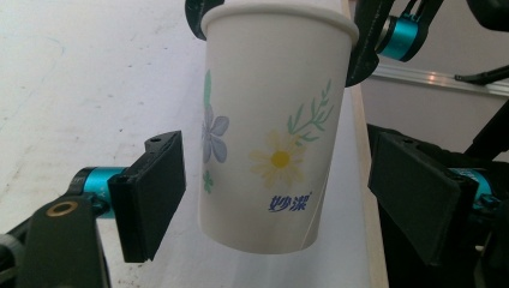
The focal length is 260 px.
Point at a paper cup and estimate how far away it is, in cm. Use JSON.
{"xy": [280, 45], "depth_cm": 6.8}
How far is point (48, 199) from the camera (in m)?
0.187
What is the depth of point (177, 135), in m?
0.105
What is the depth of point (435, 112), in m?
0.961
